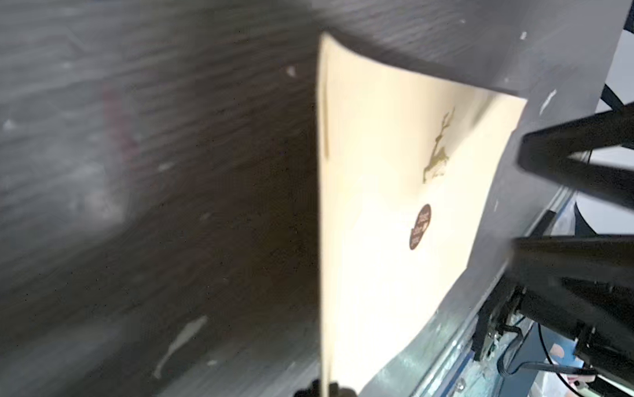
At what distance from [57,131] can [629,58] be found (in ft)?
2.212

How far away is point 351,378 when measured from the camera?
16.6cm

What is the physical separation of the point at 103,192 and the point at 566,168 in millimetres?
174

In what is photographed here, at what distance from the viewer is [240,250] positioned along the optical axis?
0.316 ft

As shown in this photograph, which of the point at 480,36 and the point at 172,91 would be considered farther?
the point at 480,36

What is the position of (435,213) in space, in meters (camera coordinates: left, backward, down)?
(-0.055, -0.180, 0.006)

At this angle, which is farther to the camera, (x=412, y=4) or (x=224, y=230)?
(x=412, y=4)

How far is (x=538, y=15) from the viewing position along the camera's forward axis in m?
0.209

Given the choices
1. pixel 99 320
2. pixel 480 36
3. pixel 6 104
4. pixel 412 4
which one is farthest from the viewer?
pixel 480 36

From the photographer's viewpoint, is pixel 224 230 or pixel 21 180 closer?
pixel 21 180

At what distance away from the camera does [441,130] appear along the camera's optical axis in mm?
154

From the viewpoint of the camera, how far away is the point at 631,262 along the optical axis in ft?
0.348

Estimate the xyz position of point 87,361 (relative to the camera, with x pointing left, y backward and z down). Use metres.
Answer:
(0.044, -0.075, 0.029)

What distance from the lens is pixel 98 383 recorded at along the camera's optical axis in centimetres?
7.8

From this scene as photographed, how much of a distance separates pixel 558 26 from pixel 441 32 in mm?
169

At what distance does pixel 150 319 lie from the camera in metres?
0.082

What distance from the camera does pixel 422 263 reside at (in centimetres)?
19.0

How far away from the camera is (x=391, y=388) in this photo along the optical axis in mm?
225

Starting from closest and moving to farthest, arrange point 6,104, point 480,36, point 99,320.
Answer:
point 6,104, point 99,320, point 480,36

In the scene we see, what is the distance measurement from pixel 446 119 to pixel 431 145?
0.012 meters

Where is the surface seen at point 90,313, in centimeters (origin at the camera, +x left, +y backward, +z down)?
(4.2, -7.2, 2.0)

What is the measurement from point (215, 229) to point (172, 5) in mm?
44

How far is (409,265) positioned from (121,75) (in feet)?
0.473
